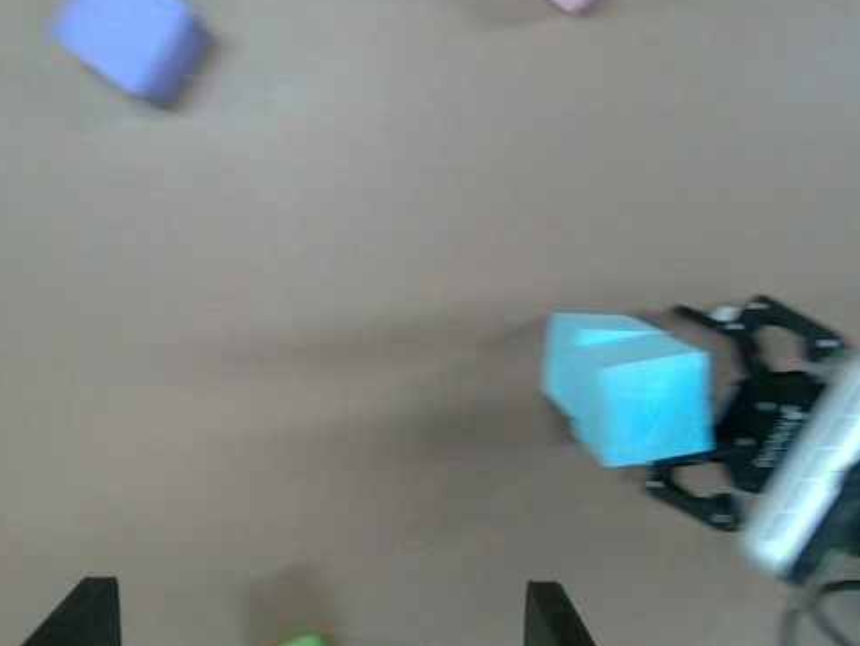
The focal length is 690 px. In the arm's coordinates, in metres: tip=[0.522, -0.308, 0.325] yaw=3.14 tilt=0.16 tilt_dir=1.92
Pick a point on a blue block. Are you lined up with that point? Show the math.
Blue block: at (643, 407)
Where the gripper would land: (327, 313)
Gap right in the picture ≈ 0.177 m
Gap up in the picture ≈ -0.034 m
Picture right, in the arm's axes = (cos(yaw), sin(yaw)) = (cos(3.14), sin(3.14)) = (-1.000, 0.002)
Picture up, in the arm's axes = (-sin(yaw), cos(yaw)) = (-0.002, -1.000)
Move = gap right × picture right + gap up × picture up = 0.177 × (-1.000, 0.002) + (-0.034) × (-0.002, -1.000) = (-0.177, 0.034) m
Target = tip + move = (0.522, -0.308) + (-0.177, 0.034) = (0.345, -0.274) m
Length of the move = √((-0.177)² + 0.034²) = 0.180 m
Lined up (within 0.02 m)? 0.180 ≥ 0.02, so no
